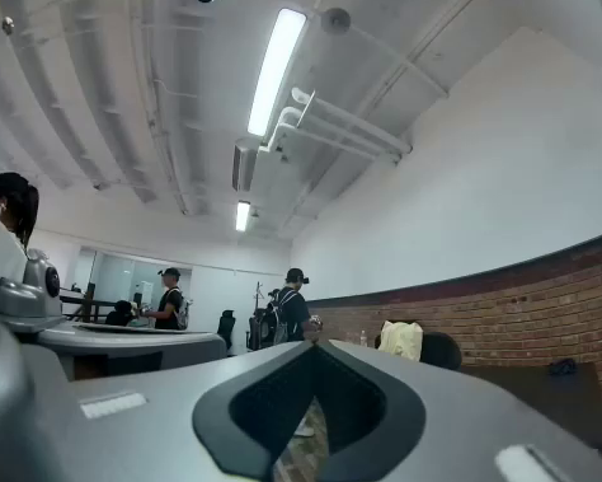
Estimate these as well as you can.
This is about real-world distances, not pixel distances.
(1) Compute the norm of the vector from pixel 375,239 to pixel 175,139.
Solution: I'd say 3.08 m.
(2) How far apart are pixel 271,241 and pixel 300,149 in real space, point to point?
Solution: It comes to 2.98 m.
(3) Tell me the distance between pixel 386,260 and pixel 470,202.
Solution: 0.99 m
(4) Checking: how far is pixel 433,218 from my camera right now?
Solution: Roughly 1.42 m from the viewpoint.
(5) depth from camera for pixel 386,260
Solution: 1.89 m.
